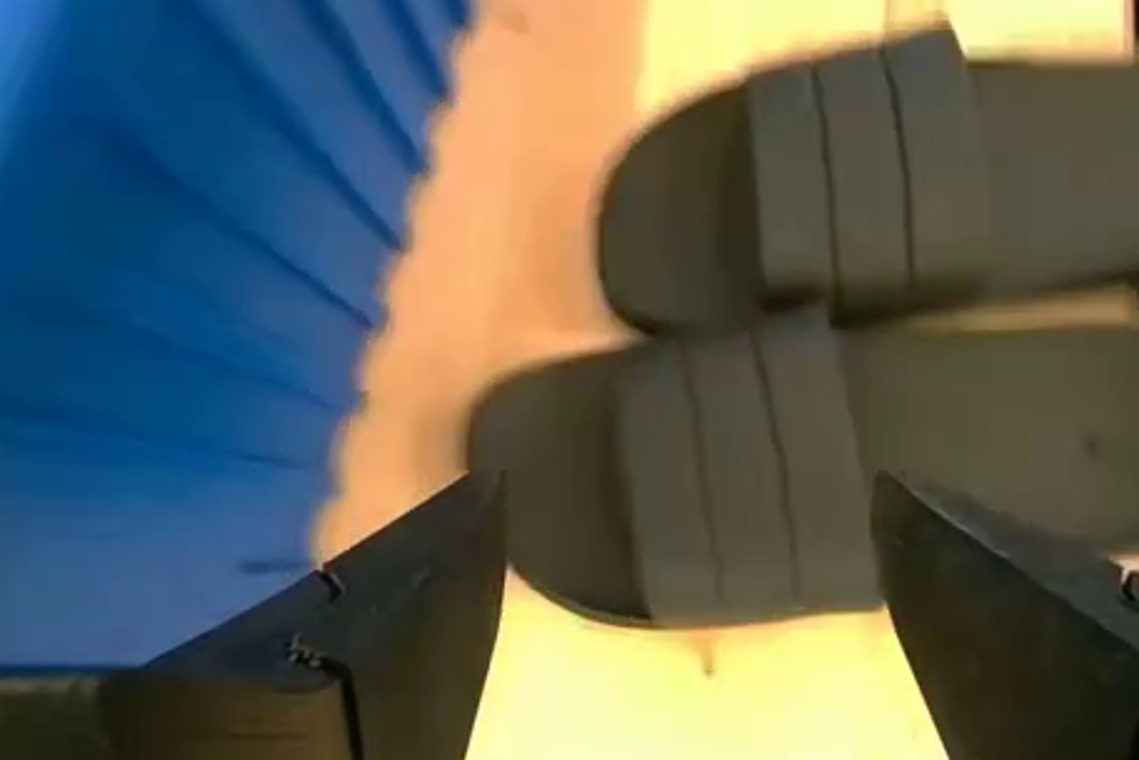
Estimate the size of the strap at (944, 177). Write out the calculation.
Physical size ~ 8.2 cm
Endpoints: (927, 34), (959, 292)
Size in pixels = sqrt((959 - 927)**2 + (292 - 34)**2) = 260 px
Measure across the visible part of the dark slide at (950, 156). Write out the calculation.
Physical size ~ 8.4 cm
Endpoints: (931, 34), (972, 298)
Size in pixels = sqrt((972 - 931)**2 + (298 - 34)**2) = 267 px
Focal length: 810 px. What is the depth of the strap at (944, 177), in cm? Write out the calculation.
Distance from the camera = focal length * physical size / size in pixels = 810 * 8.2 / 260 = 25.5 cm
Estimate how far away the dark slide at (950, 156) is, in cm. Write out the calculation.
Distance from the camera = focal length * physical size / size in pixels = 810 * 8.4 / 267 = 25.5 cm
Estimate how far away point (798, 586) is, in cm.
22.9
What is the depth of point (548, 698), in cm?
27.7
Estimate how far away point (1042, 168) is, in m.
0.255
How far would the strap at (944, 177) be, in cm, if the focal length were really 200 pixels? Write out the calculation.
Distance from the camera = focal length * physical size / size in pixels = 200 * 8.2 / 260 = 6.3 cm
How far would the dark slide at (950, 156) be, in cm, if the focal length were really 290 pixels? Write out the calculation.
Distance from the camera = focal length * physical size / size in pixels = 290 * 8.4 / 267 = 9.1 cm
